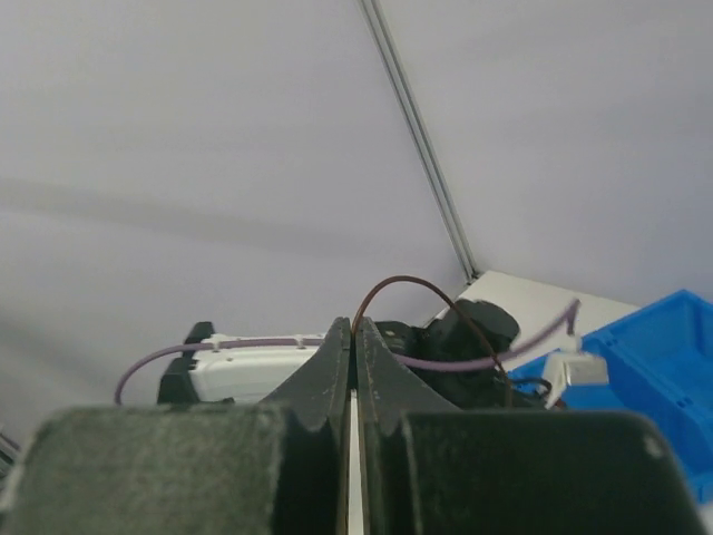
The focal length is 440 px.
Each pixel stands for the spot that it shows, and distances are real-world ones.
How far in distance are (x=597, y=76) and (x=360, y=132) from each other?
1.549ft

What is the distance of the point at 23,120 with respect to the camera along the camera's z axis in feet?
2.166

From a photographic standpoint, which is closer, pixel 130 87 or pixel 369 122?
pixel 130 87

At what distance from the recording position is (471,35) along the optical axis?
2.550ft

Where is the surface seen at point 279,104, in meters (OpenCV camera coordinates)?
(-0.156, -0.334, 0.856)

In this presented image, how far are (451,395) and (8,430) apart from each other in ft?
2.508

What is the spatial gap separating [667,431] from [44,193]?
996mm

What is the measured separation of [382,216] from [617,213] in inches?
19.18

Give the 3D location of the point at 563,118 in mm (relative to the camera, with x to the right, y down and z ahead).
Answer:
(350, -264, 736)

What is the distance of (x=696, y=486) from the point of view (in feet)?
1.682

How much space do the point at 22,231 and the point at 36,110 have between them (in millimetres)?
189

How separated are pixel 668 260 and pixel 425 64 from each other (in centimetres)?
59.4

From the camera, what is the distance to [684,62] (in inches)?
22.04

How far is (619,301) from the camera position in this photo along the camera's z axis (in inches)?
34.12

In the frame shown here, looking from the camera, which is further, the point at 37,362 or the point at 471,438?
the point at 37,362

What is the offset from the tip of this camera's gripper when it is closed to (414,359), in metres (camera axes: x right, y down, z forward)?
(0.059, 0.069, 0.289)

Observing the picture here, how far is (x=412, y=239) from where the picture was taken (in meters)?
1.098

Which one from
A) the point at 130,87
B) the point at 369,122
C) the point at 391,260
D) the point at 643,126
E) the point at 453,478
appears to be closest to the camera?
the point at 453,478

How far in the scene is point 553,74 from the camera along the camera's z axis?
705mm

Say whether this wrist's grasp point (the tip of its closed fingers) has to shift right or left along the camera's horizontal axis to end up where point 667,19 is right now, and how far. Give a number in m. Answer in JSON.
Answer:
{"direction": "right", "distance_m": 0.395}

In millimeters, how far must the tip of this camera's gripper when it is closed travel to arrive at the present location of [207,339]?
379

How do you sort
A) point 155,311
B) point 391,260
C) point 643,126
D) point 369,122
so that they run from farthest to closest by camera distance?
point 391,260, point 369,122, point 155,311, point 643,126

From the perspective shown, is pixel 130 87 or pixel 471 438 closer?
pixel 471 438

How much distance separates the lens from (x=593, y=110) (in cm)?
68.6

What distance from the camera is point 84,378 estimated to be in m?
0.776

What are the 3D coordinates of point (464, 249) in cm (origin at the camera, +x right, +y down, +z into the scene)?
(28.6, -6.5, 117.2)

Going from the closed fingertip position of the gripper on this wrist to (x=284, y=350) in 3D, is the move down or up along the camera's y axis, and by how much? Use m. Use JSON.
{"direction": "down", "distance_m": 0.064}
